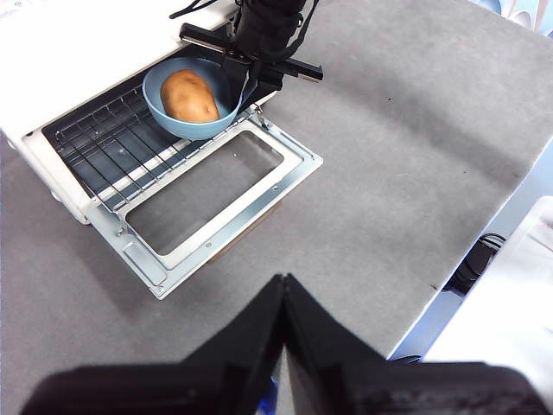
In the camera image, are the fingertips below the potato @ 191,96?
Yes.

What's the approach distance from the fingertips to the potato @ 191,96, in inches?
~16.3 in.

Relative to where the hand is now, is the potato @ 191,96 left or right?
Left.

